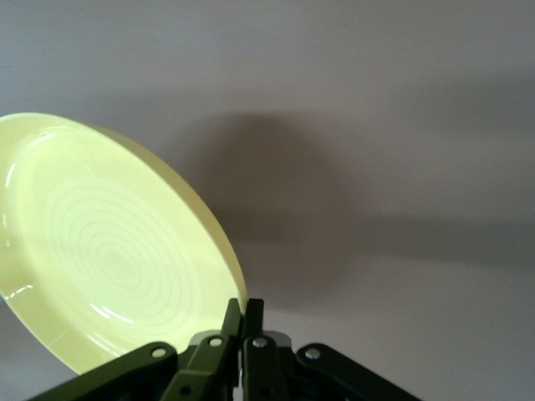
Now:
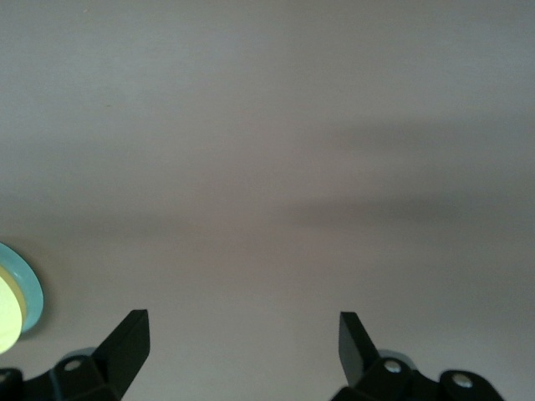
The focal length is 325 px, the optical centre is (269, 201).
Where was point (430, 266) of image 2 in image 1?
[437, 329]
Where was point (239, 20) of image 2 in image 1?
out of view
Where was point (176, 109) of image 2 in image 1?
[65, 70]
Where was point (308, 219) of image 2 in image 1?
[247, 236]
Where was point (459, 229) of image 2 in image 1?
[494, 284]
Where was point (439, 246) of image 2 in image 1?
[454, 303]
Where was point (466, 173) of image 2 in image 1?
[516, 191]
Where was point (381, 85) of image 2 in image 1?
[354, 23]
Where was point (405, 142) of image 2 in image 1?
[397, 129]
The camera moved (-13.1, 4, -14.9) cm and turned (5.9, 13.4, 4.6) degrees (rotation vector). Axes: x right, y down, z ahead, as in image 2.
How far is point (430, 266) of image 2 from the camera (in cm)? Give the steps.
Same point in image 1: (437, 329)
Lens distortion: small
Without the rotation = (437, 329) rotated by (-5.9, -13.4, -4.6) degrees = (365, 345)
Shift in y = 345 − 266 = 79 px
Pixels from centre = 345 − 201 = 144 px
Depth = (focal length × move down − pixels from centre × move ahead) / shift = (325 × 4 − 144 × (-14.9)) / 79 = (1300 − (-2145.6)) / 79 = 3445.6 / 79 = 43.6 cm
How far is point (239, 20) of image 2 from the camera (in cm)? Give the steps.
Same point in image 1: out of view, so can't triangulate
Depth by eye ≈ 35.0 cm
